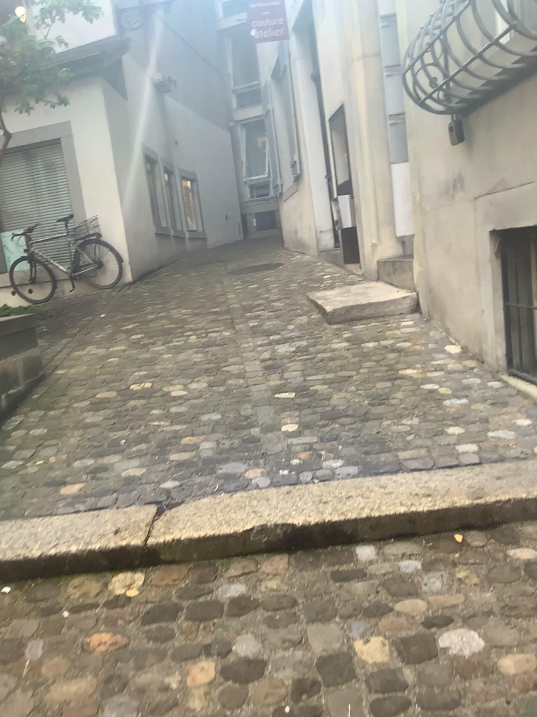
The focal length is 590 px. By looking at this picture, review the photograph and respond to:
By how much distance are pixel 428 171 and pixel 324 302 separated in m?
1.28

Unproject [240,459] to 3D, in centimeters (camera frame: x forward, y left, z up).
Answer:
(252, 11, -46)

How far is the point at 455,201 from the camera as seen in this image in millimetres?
3277

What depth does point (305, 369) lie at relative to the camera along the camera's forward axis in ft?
11.3

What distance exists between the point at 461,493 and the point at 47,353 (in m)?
3.23

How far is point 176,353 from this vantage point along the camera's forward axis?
3.98 metres

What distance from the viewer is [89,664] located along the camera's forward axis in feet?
5.36

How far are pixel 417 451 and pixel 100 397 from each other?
6.00ft

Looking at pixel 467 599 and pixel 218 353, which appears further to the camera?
pixel 218 353

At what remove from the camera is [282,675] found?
60.9 inches

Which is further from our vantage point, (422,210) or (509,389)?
(422,210)

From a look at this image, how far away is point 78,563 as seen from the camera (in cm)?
203

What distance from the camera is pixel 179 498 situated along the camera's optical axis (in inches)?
89.2

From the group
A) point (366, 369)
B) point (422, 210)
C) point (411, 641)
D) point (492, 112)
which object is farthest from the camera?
point (422, 210)

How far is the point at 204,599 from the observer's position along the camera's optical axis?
182cm

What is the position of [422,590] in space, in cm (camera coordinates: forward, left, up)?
(175, -46, -71)

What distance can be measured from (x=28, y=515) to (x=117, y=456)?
0.49 metres

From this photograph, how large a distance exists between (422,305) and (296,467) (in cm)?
214

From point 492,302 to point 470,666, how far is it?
1.95 metres

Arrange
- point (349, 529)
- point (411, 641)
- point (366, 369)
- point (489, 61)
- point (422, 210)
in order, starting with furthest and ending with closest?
point (422, 210) > point (366, 369) > point (489, 61) > point (349, 529) > point (411, 641)

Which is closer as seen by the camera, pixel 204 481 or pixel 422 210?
pixel 204 481

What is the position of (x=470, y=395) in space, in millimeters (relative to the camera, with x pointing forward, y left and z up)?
(2850, -975, -213)

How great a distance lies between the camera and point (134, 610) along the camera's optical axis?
1.81 m
